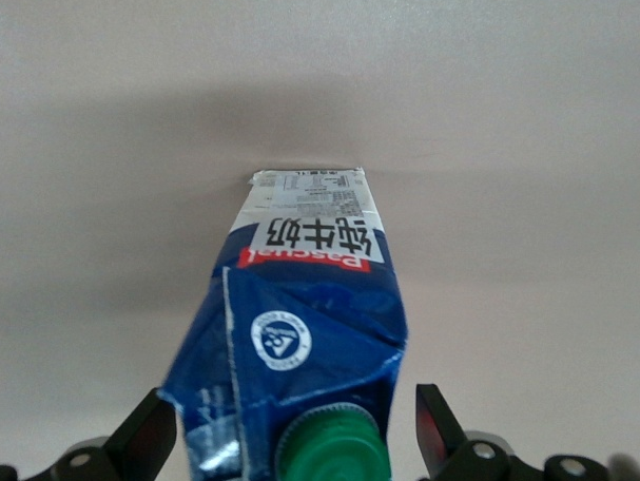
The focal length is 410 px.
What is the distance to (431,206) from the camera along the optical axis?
0.289m

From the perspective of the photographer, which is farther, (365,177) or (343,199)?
(365,177)

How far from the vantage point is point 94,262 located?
0.980ft

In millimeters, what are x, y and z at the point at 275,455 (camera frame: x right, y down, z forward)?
(-12, 59, 110)

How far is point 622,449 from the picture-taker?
1.311 feet

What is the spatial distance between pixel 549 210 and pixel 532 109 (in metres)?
0.076

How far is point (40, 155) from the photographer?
26.6 centimetres

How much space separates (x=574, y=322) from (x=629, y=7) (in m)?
0.228

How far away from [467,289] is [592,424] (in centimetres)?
21.1

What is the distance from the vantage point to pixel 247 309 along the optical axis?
0.395 ft

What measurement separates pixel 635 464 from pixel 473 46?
1.439 ft

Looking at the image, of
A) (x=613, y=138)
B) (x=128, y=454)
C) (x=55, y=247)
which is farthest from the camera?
(x=55, y=247)

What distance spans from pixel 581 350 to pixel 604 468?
11.81 inches

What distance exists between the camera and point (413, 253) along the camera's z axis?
0.304m

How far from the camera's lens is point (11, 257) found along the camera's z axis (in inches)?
11.64

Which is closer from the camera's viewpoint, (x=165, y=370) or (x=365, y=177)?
(x=365, y=177)

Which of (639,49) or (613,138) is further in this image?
(613,138)

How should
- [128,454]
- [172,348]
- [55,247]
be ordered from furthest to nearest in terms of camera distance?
[172,348], [55,247], [128,454]

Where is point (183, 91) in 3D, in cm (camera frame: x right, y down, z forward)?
(-8.4, -9.3, 25.3)

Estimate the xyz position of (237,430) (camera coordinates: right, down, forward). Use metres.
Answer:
(-0.022, 0.051, 0.110)

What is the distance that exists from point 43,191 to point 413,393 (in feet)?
1.085

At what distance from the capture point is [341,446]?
0.107 m

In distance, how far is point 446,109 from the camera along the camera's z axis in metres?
0.262
